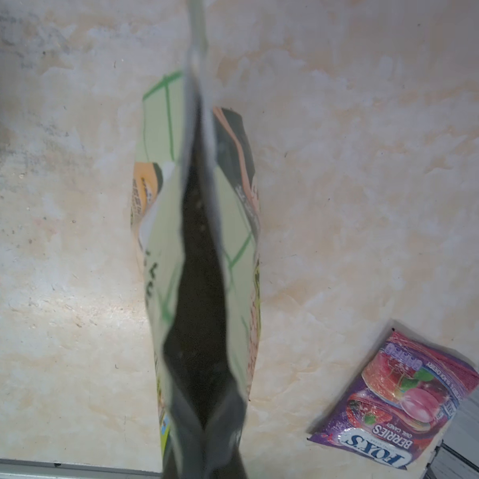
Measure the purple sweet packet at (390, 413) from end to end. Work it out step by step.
Real size ≈ 14.6 cm
Edge pixels: (359, 454), (441, 350)
Apparent size = √((441 − 359)² + (454 − 350)²) = 132 px
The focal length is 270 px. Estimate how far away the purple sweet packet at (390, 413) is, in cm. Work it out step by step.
Distance = focal length × real size ÷ apparent size = 270 × 14.6 ÷ 132 = 29.9 cm
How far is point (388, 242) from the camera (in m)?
0.265
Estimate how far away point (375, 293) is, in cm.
28.0
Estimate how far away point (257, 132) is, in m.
0.234
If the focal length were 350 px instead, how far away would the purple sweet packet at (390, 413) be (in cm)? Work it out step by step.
Distance = focal length × real size ÷ apparent size = 350 × 14.6 ÷ 132 = 38.7 cm
